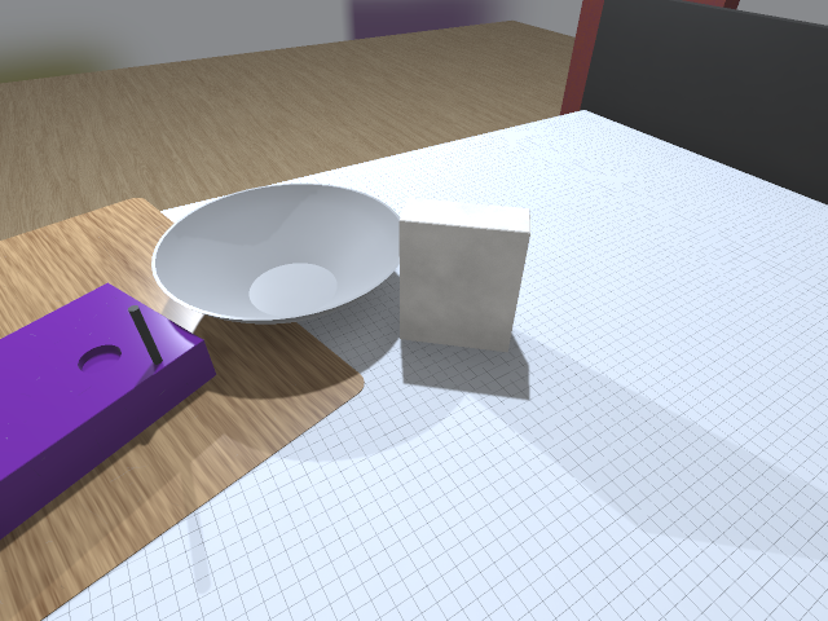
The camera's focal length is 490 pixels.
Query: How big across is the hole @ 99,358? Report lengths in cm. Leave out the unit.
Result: 3.2
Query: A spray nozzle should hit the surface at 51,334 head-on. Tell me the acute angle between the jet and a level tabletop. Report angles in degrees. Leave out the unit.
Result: 90
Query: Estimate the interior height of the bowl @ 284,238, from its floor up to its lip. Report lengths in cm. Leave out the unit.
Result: 6.3
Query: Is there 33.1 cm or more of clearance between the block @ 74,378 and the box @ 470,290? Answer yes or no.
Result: no
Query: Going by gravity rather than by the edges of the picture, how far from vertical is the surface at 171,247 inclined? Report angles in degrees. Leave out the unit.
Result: 40
